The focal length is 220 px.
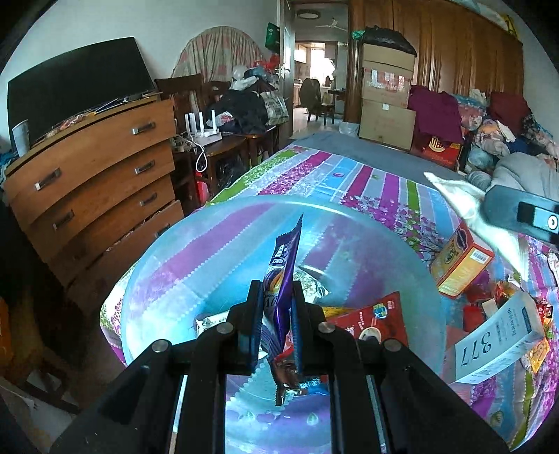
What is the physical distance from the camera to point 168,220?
107.6 centimetres

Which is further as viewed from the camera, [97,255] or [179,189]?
[179,189]

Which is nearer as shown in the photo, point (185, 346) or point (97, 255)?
point (185, 346)

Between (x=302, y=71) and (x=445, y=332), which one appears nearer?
(x=445, y=332)

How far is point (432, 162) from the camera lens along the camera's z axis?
100.8 cm

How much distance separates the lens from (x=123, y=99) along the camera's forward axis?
622mm

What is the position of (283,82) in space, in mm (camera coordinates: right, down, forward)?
(47, -1550, 1822)

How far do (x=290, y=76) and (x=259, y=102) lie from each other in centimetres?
77.4

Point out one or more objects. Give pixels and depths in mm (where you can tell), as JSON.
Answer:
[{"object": "orange box", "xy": [461, 258], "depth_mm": 282}, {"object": "white pouch", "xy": [464, 205]}, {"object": "wooden dresser", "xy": [91, 182]}, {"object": "purple snack packet", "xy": [285, 269]}, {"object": "red coffee sachet", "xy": [370, 321]}, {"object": "clear blue plastic tub", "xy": [209, 251]}]

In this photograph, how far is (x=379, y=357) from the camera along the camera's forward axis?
0.199 ft

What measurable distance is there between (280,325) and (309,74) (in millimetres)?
5278

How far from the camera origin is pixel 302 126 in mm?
3556

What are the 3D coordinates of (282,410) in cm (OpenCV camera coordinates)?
(0.4, 20.9, 19.0)

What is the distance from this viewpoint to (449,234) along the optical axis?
0.487 m

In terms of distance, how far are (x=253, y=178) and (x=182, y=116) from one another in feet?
3.373

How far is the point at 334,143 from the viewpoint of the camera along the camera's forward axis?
101.1 cm

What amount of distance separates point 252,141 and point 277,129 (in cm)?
61.2

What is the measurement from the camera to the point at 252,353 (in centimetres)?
6.8
